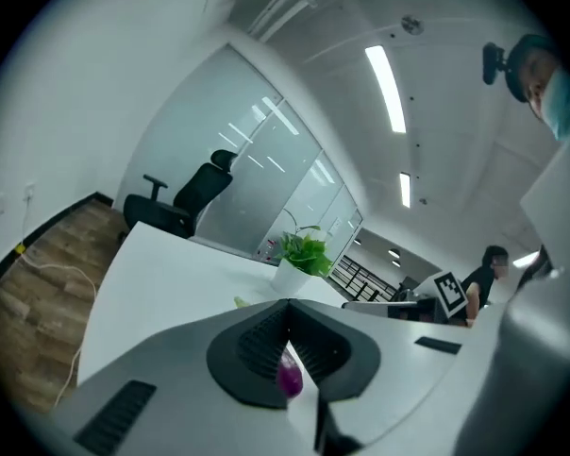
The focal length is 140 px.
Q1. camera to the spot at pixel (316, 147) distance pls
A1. Approximately 2276 mm.

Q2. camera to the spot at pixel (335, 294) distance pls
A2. Approximately 686 mm.

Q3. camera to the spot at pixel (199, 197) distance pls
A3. Approximately 1082 mm.

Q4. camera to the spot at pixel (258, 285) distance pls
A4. Approximately 367 mm.

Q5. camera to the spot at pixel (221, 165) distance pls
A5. Approximately 1137 mm.

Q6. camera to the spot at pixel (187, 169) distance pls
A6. Approximately 1444 mm.

